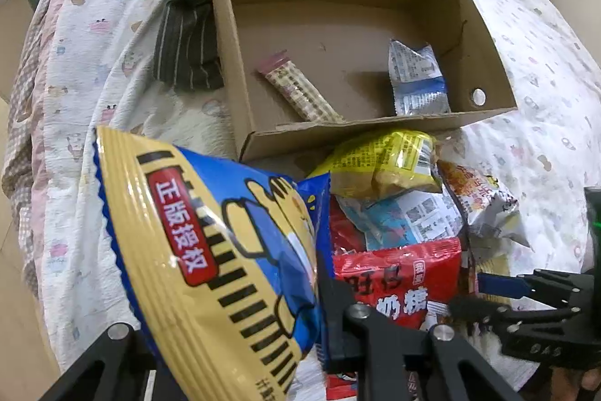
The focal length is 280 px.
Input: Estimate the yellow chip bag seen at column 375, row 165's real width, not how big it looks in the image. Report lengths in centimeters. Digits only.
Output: 5
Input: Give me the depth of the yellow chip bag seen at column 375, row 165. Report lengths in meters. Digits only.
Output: 0.17
